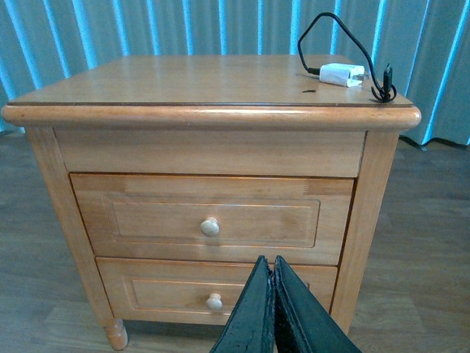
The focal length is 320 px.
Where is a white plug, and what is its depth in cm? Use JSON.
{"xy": [344, 75], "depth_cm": 41.3}
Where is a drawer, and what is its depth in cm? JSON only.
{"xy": [139, 215], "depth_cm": 45.4}
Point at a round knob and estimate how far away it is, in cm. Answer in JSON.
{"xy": [209, 225], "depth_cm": 43.0}
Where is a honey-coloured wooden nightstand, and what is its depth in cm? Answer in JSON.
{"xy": [187, 167], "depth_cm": 40.7}
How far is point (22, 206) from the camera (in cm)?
108.7
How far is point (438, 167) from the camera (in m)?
1.31
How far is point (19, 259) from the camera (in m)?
0.87
